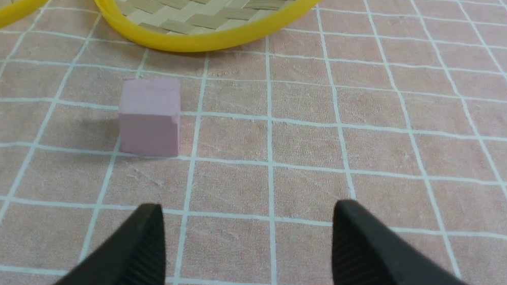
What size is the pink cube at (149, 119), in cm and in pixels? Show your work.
Physical size ≈ 4.8 cm
Edge pixels: (149, 78), (149, 156)
Size in the image = 156 - 78 = 78 px
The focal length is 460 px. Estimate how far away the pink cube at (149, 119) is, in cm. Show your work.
Distance from the camera = focal length * physical size / size in the image = 460 * 4.8 / 78 = 28.3 cm
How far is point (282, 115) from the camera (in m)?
0.320
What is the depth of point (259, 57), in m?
0.369
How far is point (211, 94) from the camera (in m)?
0.332
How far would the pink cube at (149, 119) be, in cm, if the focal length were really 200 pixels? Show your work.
Distance from the camera = focal length * physical size / size in the image = 200 * 4.8 / 78 = 12.3 cm
